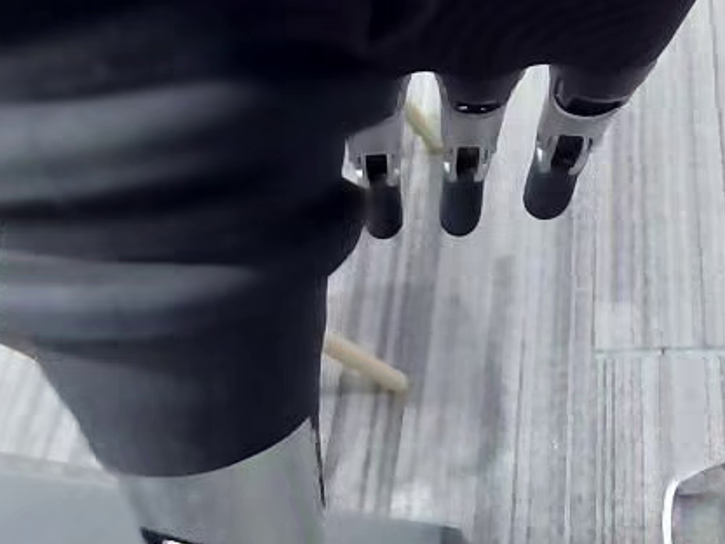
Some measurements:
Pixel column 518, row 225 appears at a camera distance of 0.622 metres.
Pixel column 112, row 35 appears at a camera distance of 0.039 metres.
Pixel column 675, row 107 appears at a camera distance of 0.574 metres.
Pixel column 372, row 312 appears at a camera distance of 0.692 metres.
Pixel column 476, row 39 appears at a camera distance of 0.067 metres.
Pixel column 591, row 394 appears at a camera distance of 0.496 metres.
